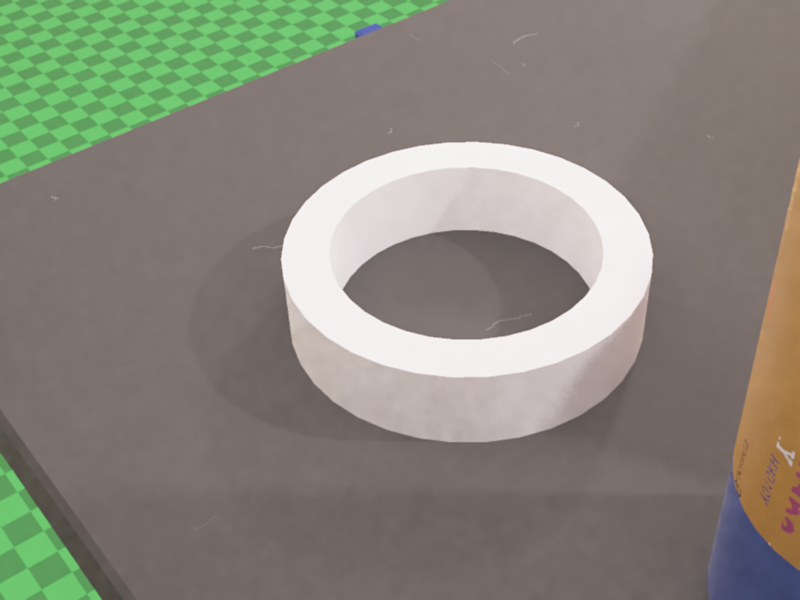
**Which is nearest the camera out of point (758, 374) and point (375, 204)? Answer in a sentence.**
Measured from the camera, the closer of point (758, 374) and point (375, 204) is point (758, 374).

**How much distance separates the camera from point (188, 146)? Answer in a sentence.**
Point (188, 146) is at a depth of 416 mm.

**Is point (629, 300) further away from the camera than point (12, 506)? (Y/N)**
N

